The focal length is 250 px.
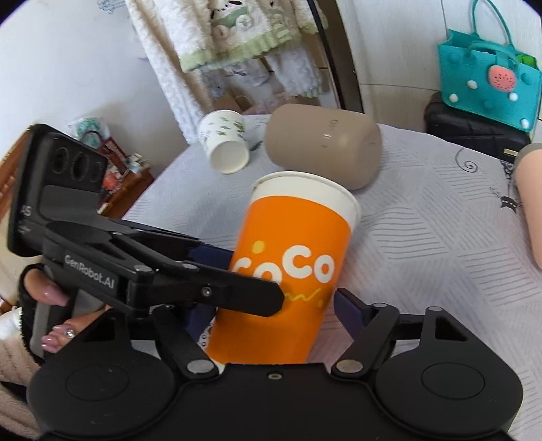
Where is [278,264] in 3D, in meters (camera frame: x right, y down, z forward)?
(0.003, 0.015, 0.140)

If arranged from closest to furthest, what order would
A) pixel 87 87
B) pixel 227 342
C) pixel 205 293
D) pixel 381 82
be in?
pixel 205 293, pixel 227 342, pixel 381 82, pixel 87 87

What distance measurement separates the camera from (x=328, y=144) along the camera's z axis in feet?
0.667

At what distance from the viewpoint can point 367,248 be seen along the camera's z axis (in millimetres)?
201

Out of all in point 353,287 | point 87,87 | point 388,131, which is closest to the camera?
point 353,287

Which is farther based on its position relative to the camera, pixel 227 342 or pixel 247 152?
pixel 247 152

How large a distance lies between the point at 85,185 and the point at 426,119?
0.805m

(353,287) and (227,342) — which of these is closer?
(227,342)

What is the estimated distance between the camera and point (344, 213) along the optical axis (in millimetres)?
151

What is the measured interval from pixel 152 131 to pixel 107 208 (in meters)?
0.600

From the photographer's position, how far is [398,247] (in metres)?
0.192

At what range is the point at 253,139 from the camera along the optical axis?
369mm

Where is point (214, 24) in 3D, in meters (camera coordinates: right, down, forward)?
(-0.163, -0.590, 0.503)

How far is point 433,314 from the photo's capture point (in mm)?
76

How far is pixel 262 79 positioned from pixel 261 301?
1.332 m

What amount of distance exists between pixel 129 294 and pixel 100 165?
0.126 meters

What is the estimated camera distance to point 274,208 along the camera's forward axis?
0.149 metres

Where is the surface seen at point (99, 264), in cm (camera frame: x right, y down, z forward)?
(-6.9, 1.1, 8.3)

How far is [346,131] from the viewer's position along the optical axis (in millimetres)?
195

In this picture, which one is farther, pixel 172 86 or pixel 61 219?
pixel 172 86

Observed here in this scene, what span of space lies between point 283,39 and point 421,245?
2.274 feet

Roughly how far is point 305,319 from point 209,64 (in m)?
0.784

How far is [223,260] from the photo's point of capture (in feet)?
0.657
